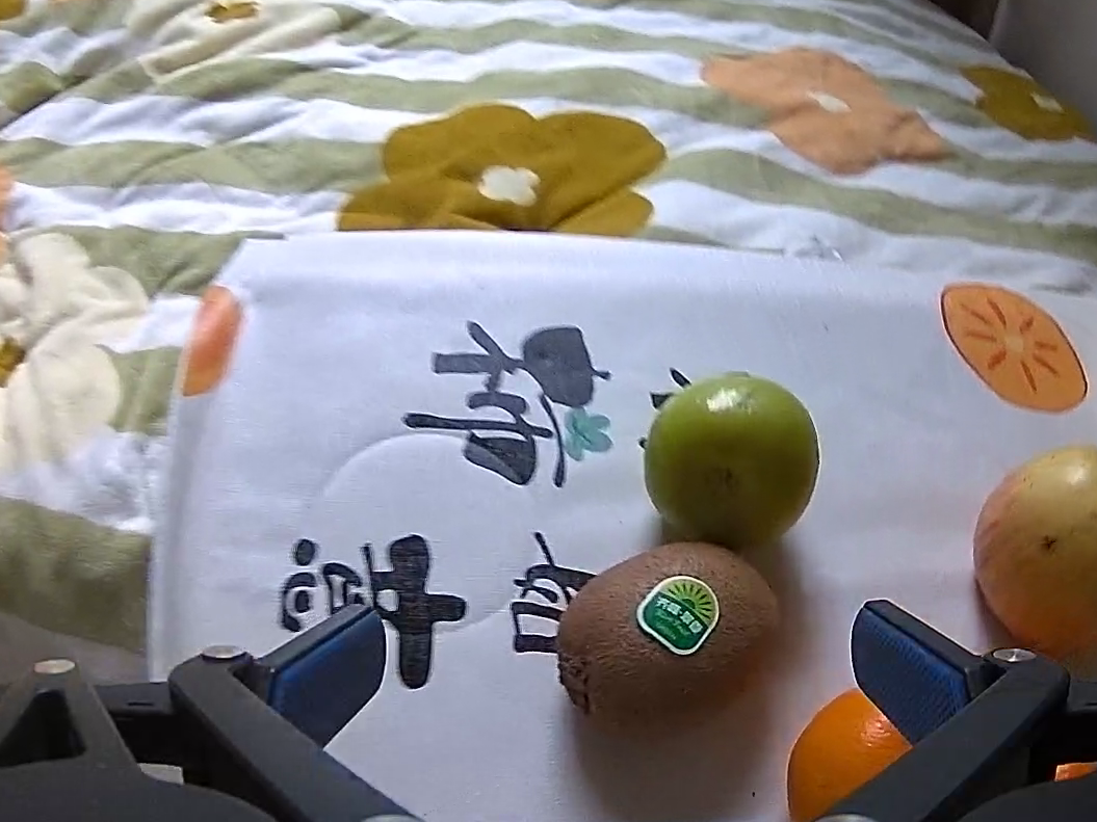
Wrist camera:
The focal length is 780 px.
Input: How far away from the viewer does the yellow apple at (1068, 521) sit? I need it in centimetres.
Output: Looks like 20.6 centimetres.
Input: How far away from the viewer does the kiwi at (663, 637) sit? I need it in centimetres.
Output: Looks like 18.1 centimetres.
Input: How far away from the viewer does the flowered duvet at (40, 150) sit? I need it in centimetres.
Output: Looks like 57.7 centimetres.
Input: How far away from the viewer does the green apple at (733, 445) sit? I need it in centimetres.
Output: Looks like 21.1 centimetres.
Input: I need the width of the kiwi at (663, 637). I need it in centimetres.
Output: About 6.0 centimetres.
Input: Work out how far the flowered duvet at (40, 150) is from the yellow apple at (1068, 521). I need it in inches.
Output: Roughly 34.1 inches in a straight line.
